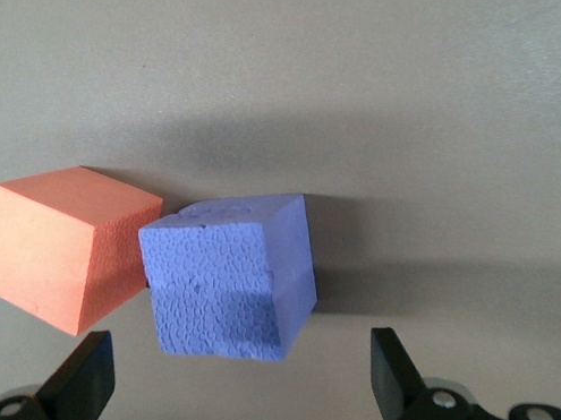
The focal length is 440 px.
Operator: Does the hand have to go higher or lower in its camera image to point at the purple block?
(A) up
(B) down
Robot: A
Operator: What advance is still needed to bring the fingertips level with the orange cube?
(A) 4.3 centimetres
(B) 6.8 centimetres
Robot: A
Operator: Operator question: is the orange cube on the right of the gripper?
(A) Yes
(B) No
Robot: B
Operator: Given the gripper's current pointing direction, how far ahead of the fingertips is the purple block?
Robot: 1.3 centimetres
